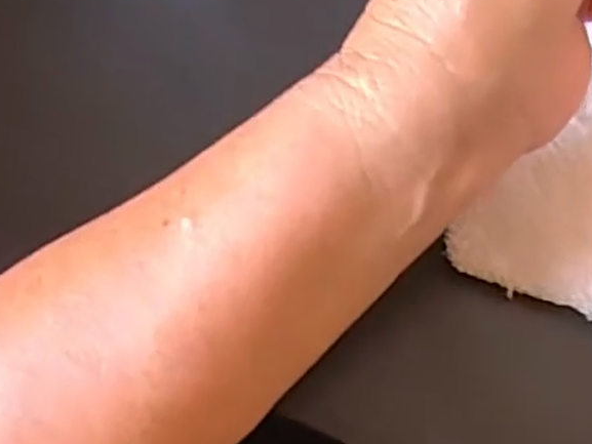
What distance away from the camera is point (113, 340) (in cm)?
20.0

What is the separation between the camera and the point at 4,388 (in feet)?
0.666

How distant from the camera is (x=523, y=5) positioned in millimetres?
175

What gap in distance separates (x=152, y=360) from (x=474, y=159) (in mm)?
94

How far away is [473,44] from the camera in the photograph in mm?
177

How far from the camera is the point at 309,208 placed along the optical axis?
18.9 cm

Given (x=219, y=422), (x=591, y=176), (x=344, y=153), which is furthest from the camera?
(x=591, y=176)

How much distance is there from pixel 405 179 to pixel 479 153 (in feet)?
0.062

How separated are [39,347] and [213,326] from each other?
4.7cm

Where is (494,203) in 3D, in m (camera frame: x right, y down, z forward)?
(0.063, -0.006, 0.252)

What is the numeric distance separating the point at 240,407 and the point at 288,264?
0.165 ft

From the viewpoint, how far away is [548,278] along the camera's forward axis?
0.819ft

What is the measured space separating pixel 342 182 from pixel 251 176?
2.2 cm

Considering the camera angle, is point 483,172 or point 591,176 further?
point 591,176

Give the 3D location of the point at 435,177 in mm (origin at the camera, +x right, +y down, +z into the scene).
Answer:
(34, -11, 192)

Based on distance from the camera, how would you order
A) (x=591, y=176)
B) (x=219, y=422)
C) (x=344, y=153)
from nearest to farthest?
1. (x=344, y=153)
2. (x=219, y=422)
3. (x=591, y=176)

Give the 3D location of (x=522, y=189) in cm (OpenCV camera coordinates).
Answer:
(7.2, -1.0, 25.3)

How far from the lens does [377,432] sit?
26.2 centimetres

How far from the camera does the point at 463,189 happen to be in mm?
197

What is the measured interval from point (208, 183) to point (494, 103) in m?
0.072

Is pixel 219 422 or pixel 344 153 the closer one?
pixel 344 153

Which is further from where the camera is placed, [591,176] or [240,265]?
[591,176]

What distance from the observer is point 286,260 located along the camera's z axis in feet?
0.635
